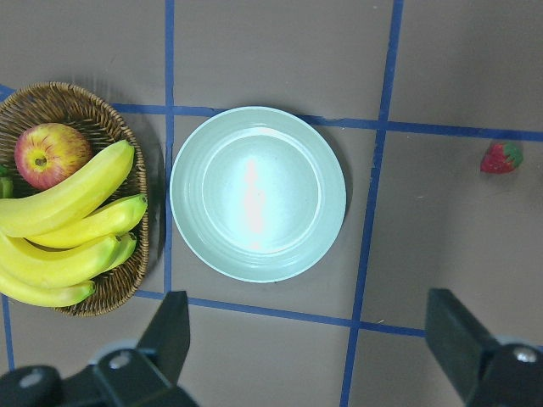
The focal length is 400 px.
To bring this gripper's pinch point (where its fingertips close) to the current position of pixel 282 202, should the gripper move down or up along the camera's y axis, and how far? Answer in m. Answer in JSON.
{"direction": "up", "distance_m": 0.039}

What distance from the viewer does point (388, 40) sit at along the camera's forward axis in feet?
1.318

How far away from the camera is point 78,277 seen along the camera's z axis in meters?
0.426

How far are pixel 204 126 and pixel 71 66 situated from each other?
180mm

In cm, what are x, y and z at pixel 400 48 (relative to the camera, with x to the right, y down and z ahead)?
(12.4, -15.6, 40.2)

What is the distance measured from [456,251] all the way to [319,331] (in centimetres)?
18.6

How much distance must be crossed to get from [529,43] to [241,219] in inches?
13.55

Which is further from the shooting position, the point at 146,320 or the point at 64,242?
the point at 146,320

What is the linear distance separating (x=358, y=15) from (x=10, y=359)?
64.9 centimetres

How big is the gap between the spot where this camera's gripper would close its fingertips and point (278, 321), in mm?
351

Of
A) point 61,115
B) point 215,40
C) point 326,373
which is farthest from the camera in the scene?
point 326,373

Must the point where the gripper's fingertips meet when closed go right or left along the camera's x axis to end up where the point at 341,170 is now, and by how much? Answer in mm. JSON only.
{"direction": "right", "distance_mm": 55}

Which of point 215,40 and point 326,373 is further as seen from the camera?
point 326,373

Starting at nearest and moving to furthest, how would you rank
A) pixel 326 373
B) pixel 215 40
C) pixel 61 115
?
pixel 215 40, pixel 61 115, pixel 326 373

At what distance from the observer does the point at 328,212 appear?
43.5cm

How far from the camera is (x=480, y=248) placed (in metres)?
0.436

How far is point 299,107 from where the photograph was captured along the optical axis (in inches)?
16.92

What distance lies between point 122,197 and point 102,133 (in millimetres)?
78

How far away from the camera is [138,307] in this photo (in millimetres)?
518

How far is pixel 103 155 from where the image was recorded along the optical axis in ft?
1.333

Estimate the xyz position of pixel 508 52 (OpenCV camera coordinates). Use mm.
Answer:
(227, -147, 388)

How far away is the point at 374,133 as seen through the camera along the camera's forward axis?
424 mm

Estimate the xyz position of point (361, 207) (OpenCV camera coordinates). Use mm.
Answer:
(93, 5, 444)

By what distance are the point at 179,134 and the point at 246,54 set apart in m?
0.117

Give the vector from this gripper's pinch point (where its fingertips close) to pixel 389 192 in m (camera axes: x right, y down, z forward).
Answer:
(0.112, -0.049, 0.277)

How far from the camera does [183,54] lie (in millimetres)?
436

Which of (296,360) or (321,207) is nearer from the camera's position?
(321,207)
